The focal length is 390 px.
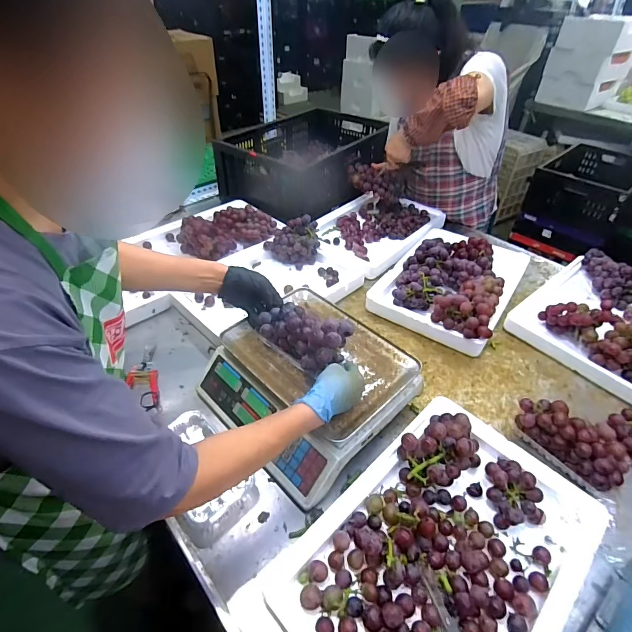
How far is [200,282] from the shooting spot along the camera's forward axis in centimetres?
71.1

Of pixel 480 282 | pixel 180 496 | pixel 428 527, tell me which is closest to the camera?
pixel 180 496

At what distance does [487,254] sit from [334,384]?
0.768 m

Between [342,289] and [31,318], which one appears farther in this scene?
[342,289]

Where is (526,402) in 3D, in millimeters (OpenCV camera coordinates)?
(391, 161, 723)

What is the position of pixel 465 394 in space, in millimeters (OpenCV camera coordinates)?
(318, 167, 825)

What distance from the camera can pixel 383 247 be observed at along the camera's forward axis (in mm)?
1232

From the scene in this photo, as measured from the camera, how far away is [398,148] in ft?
3.995

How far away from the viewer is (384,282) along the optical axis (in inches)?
41.44

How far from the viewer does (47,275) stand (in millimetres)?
362

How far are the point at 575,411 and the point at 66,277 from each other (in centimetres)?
93.4

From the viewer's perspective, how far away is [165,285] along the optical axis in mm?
682

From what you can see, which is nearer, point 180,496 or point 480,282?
point 180,496

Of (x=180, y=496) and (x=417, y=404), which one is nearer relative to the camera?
(x=180, y=496)

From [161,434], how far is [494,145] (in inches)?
52.76

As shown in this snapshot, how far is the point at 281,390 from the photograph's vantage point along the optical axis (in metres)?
0.672

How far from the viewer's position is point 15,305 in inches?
11.29

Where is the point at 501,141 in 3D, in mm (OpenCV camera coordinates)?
(608, -575, 1271)

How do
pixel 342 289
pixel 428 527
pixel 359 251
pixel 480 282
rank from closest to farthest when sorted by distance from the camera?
1. pixel 428 527
2. pixel 480 282
3. pixel 342 289
4. pixel 359 251

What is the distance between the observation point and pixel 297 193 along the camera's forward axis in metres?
1.330

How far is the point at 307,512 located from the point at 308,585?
102 millimetres

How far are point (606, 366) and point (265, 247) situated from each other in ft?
2.958

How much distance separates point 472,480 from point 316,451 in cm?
28.4
